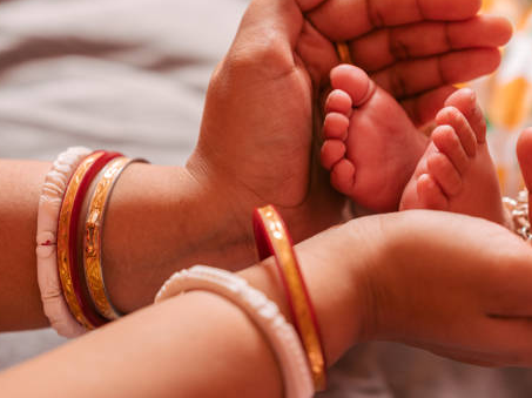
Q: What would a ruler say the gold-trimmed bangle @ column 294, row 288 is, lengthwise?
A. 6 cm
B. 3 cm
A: A. 6 cm
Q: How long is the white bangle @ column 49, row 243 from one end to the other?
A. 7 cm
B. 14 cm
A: A. 7 cm
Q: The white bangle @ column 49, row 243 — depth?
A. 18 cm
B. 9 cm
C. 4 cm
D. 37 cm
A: D. 37 cm
